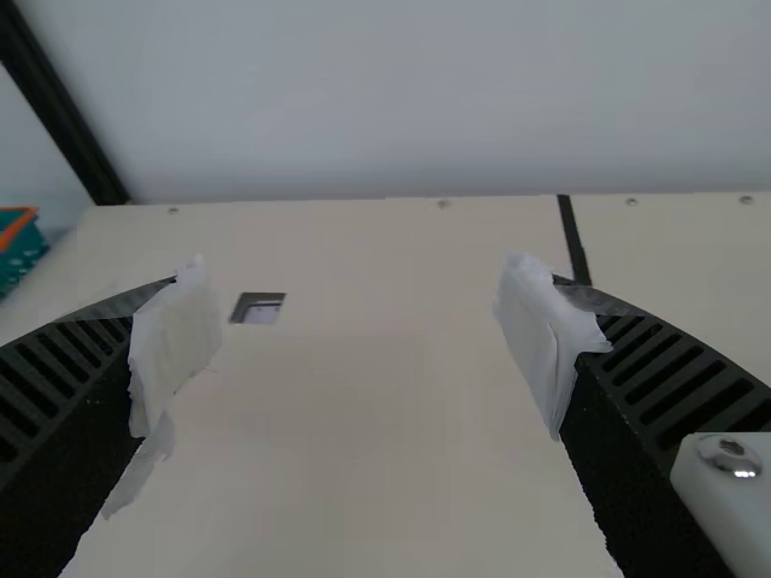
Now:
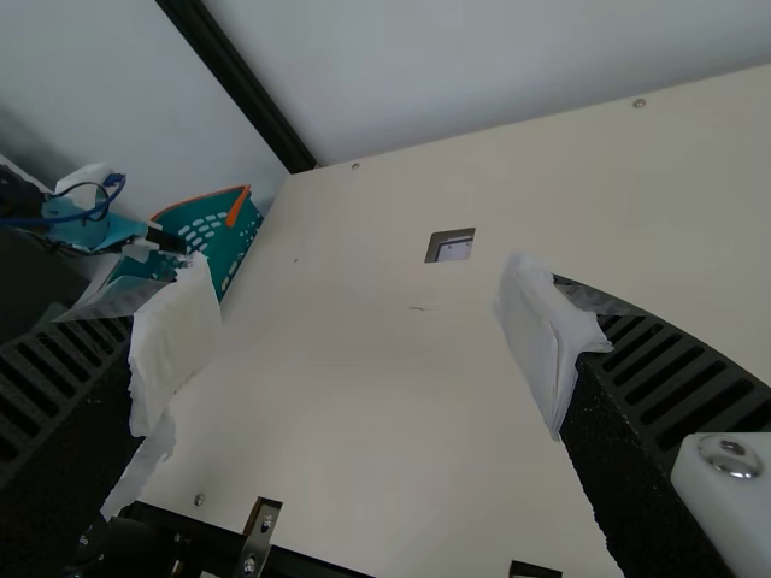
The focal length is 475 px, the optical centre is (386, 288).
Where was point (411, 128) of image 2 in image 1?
[239, 183]
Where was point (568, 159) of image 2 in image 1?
[380, 241]
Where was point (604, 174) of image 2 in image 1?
[409, 259]
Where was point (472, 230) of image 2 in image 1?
[282, 295]
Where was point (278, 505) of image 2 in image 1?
out of view
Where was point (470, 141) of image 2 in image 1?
[295, 208]
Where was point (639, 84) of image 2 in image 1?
[445, 187]
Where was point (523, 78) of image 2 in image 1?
[350, 161]
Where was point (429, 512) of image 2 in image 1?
out of view
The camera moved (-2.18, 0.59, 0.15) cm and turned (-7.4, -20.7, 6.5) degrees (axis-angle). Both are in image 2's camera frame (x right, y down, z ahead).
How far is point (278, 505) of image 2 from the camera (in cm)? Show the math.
Match in image 1: out of view, so can't triangulate
Estimated depth ~ 50.1 cm
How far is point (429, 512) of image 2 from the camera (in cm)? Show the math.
Match in image 1: out of view, so can't triangulate
Estimated depth ~ 42.3 cm
